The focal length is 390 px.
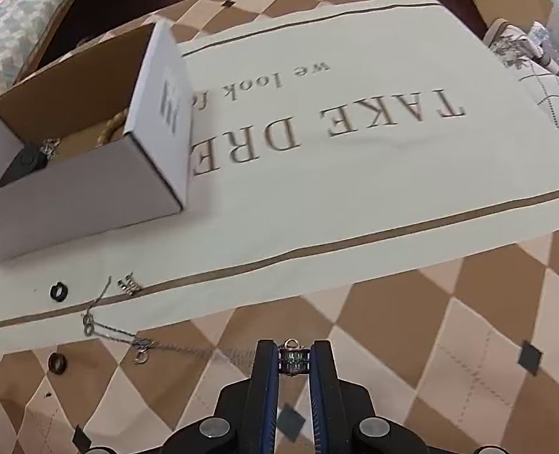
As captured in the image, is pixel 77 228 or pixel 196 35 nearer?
pixel 77 228

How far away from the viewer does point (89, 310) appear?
0.213m

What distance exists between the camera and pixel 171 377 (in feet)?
0.604

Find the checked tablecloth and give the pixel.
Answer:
[483, 329]

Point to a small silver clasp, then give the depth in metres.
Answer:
[130, 285], 0.216 metres

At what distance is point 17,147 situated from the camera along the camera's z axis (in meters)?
0.292

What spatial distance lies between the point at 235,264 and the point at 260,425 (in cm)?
13.8

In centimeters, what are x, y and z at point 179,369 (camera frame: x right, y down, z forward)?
(-5.2, 7.3, 18.5)

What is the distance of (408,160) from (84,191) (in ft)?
0.625

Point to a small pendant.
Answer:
[293,348]

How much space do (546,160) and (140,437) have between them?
29.0 cm

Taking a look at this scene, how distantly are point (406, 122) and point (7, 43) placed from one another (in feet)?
2.428

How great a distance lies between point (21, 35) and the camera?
1.879 ft

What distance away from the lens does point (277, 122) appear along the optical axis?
0.255 meters

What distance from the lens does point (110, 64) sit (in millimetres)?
256

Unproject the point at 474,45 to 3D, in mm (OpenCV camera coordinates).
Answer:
(161, -155, 267)

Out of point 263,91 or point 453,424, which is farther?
point 263,91

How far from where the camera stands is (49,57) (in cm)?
144.5

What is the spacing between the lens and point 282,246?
0.685ft

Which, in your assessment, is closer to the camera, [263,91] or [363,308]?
[363,308]
